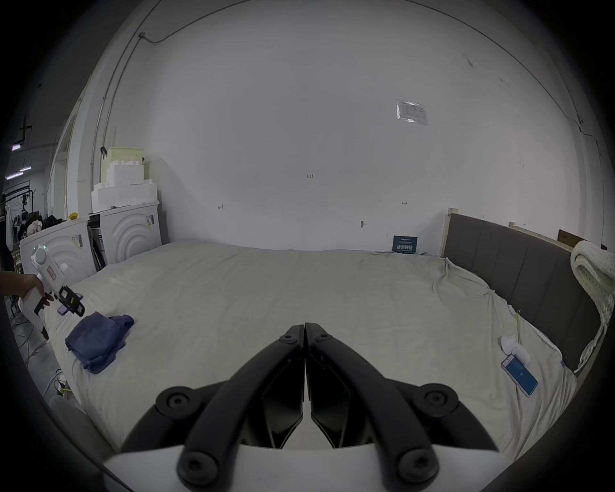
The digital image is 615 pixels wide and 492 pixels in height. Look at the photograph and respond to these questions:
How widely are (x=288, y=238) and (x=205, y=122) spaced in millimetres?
1121

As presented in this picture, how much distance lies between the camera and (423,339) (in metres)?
0.39

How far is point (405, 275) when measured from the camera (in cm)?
75.8

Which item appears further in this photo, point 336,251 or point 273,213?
point 273,213

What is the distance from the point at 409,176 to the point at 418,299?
0.81 metres

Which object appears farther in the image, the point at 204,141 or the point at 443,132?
the point at 204,141

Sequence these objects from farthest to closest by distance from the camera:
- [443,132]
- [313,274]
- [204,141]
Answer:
[204,141] → [443,132] → [313,274]

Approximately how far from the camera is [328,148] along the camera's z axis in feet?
3.34

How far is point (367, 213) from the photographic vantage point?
110.2 cm

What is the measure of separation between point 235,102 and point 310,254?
3.963ft

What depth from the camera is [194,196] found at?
1.21m

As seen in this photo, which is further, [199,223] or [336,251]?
[199,223]

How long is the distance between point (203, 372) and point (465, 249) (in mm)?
1206

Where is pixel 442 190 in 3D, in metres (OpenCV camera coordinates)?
(0.918, -0.383, 0.981)

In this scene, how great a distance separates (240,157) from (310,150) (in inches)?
19.02

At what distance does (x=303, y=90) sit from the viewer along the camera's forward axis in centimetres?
91.5

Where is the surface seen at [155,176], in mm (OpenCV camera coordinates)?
(-1404, -646, 1207)

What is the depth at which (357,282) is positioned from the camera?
71.8 centimetres

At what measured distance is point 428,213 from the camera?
1041mm

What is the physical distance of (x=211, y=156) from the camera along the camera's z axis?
111.0 centimetres

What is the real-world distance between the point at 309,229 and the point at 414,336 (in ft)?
2.94

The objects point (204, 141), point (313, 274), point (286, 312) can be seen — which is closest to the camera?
point (286, 312)

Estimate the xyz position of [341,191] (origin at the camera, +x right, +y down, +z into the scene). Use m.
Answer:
(0.207, -0.340, 1.086)
